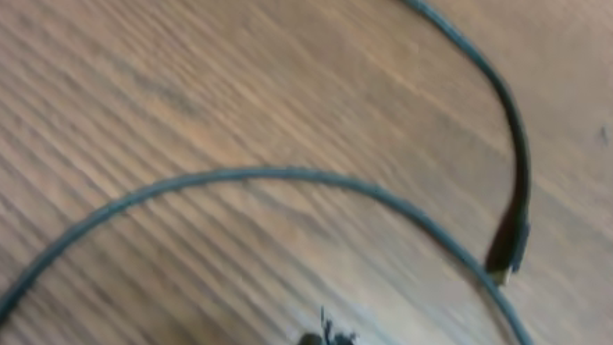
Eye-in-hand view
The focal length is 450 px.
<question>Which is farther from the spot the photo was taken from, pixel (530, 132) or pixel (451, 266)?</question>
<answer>Pixel (530, 132)</answer>
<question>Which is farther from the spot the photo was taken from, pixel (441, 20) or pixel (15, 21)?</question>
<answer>Pixel (441, 20)</answer>
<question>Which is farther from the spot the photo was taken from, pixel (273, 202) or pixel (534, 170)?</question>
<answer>Pixel (534, 170)</answer>
